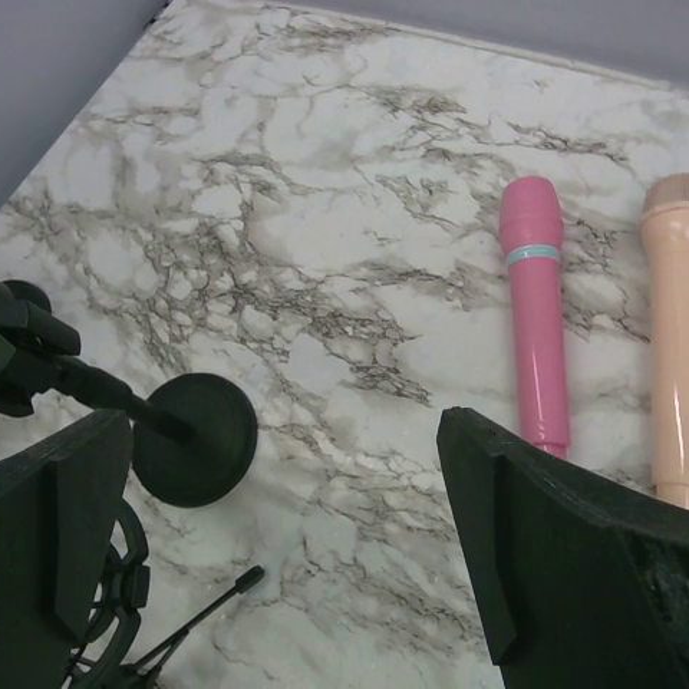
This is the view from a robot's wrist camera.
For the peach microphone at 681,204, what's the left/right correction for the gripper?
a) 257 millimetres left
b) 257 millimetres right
b
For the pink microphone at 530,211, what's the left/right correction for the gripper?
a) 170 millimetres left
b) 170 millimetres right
b
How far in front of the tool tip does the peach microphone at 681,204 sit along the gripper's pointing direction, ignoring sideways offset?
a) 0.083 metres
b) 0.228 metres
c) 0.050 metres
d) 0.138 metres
b
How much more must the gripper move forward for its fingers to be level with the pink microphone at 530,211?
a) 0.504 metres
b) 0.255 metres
b
